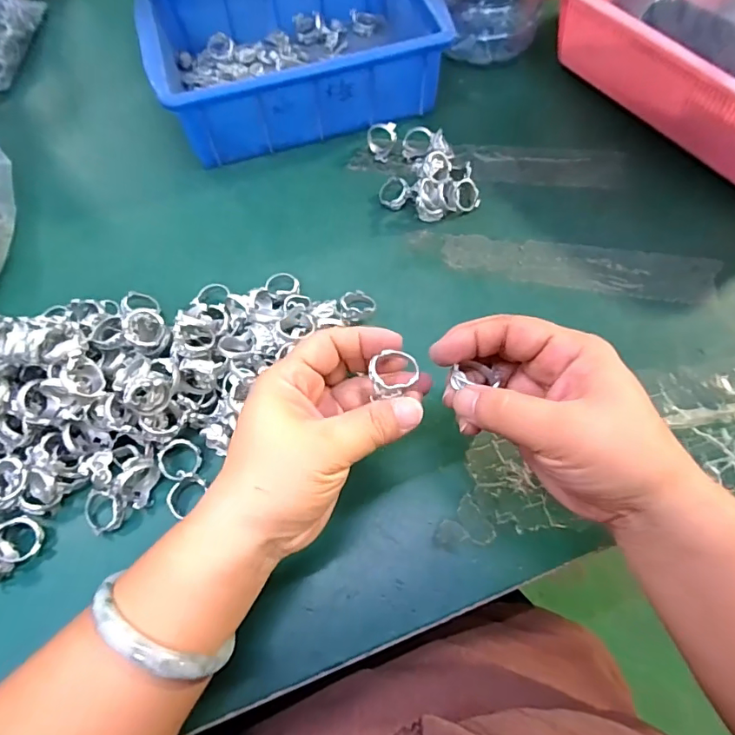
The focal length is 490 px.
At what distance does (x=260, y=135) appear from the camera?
42.2 centimetres

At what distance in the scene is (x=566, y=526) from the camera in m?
0.294

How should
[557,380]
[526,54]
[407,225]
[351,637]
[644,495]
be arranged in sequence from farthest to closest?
[526,54]
[407,225]
[351,637]
[557,380]
[644,495]

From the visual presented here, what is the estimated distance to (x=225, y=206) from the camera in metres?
0.419

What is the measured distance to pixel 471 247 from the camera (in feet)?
1.267

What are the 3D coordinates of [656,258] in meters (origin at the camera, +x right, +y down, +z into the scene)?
(0.222, -0.084, 0.377)

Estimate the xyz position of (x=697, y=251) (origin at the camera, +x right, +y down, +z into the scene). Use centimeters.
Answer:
(25.5, -9.0, 38.1)

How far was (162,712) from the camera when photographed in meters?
0.230

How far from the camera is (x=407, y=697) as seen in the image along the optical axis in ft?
0.877

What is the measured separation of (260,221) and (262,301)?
89mm

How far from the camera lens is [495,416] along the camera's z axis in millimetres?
225

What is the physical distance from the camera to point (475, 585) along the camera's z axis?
0.923ft

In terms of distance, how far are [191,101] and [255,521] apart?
1.059ft

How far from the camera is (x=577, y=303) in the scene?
14.08 inches

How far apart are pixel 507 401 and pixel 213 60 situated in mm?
460

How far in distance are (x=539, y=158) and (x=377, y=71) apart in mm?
156

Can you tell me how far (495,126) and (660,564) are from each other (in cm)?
38.8

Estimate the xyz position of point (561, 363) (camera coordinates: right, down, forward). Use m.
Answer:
(0.089, -0.002, 0.225)

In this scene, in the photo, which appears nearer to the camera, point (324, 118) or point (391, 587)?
point (391, 587)

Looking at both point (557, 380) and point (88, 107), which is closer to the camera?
point (557, 380)

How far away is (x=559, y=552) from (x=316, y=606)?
14.5cm

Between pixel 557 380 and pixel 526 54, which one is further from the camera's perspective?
pixel 526 54

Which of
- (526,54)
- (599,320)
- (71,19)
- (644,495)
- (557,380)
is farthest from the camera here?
(71,19)
